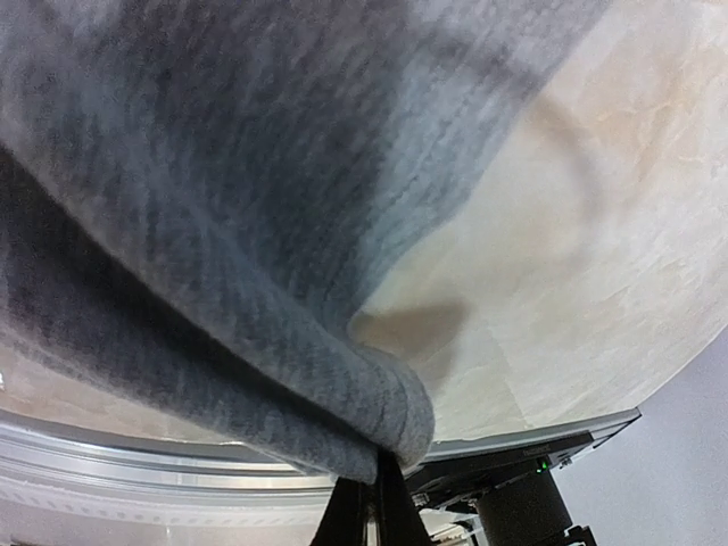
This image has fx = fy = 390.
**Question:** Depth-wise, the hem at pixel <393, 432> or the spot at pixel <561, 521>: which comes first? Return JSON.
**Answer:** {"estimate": "hem at pixel <393, 432>"}

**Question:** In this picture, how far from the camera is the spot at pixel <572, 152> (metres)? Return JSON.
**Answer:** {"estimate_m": 0.072}

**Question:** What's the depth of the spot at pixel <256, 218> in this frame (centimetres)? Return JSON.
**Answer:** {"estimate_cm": 6.9}

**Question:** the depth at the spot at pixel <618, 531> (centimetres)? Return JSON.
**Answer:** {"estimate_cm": 32.7}

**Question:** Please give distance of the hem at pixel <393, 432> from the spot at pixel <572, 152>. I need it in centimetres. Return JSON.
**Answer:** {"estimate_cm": 7.6}

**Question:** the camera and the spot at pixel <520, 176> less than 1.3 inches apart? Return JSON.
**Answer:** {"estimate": false}

